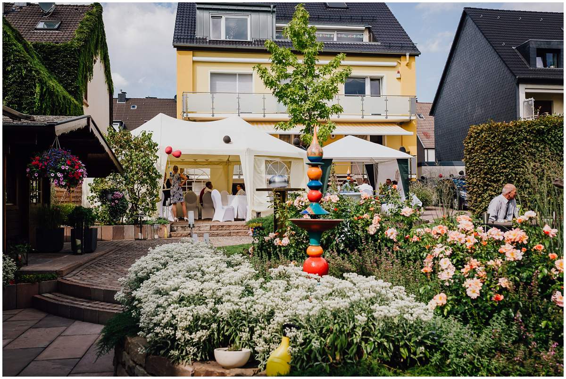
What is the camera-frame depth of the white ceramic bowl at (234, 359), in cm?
307.2
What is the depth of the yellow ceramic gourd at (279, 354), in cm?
293.9
